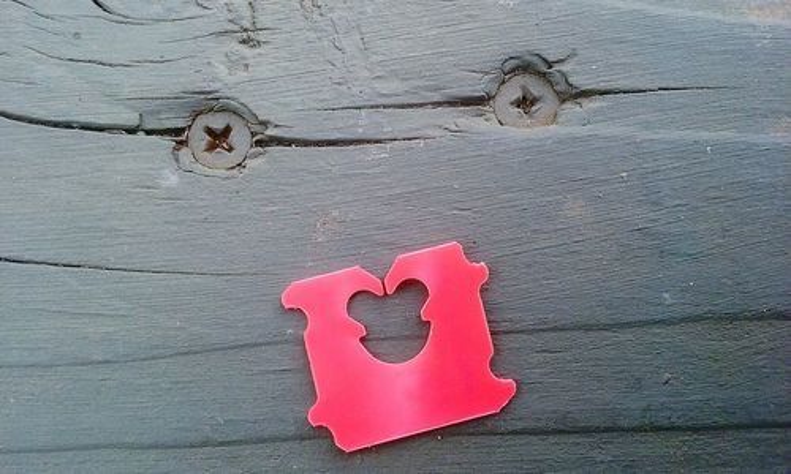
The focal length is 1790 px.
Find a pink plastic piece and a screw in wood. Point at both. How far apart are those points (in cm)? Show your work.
Pink plastic piece: pixel (413, 381), depth ~ 21.6 cm
Screw in wood: pixel (526, 101), depth ~ 22.4 cm
Gap in the image plane ~ 3.7 cm
Depth gap = 22.4 - 21.6 = 0.8 cm
Distance = sqrt(gap in the image plane**2 + depth gap**2) = sqrt(3.7**2 + 0.8**2) = 3.8 cm
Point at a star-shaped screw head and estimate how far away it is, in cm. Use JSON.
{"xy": [219, 139], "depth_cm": 22.1}
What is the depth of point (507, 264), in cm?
21.7
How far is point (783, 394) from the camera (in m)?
0.218
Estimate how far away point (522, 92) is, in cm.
22.4
